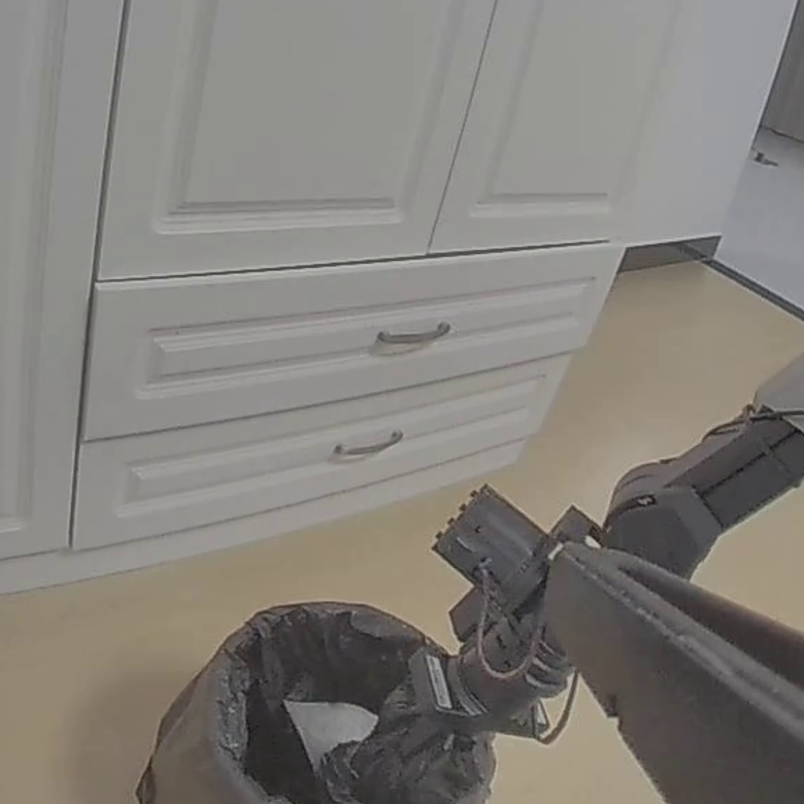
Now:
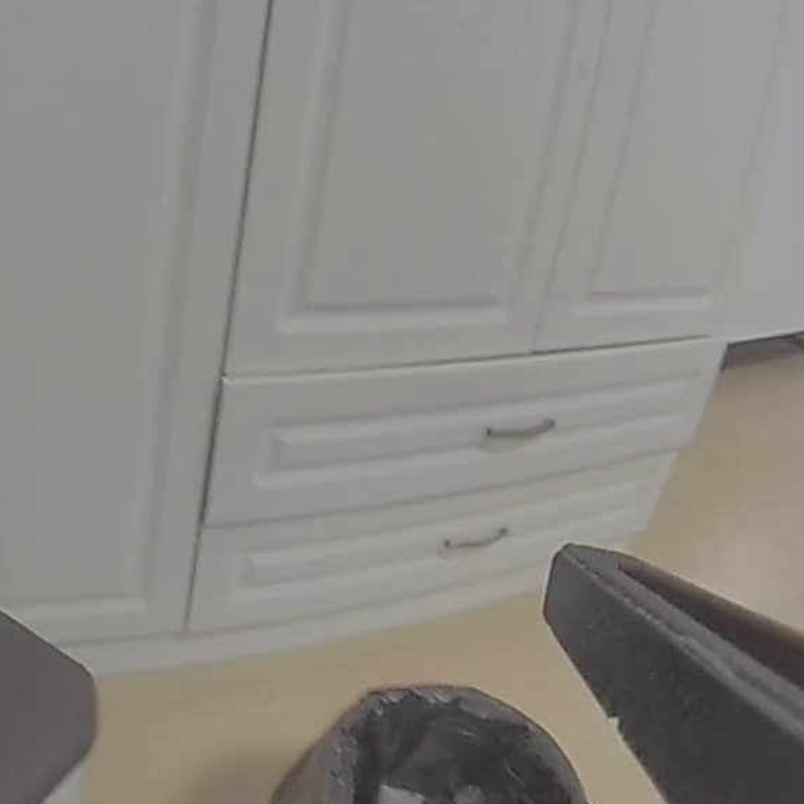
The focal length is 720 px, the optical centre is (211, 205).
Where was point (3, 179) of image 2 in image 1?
out of view
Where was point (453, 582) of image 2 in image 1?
[345, 489]
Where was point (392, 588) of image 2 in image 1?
[282, 496]
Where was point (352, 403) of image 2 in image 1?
[235, 309]
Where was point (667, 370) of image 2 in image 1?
[564, 274]
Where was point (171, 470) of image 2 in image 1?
[44, 383]
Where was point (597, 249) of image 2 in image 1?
[496, 151]
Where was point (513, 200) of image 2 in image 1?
[409, 96]
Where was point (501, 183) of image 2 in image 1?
[397, 78]
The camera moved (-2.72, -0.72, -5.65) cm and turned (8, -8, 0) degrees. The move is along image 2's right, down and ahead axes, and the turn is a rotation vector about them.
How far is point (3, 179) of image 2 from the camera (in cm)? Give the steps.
Same point in image 1: out of view, so can't triangulate
Depth by eye ≈ 58.7 cm
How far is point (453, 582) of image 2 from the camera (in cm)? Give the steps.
Same point in image 1: (345, 489)
Lens distortion: too large to triangulate
Depth by eye ≈ 91.5 cm
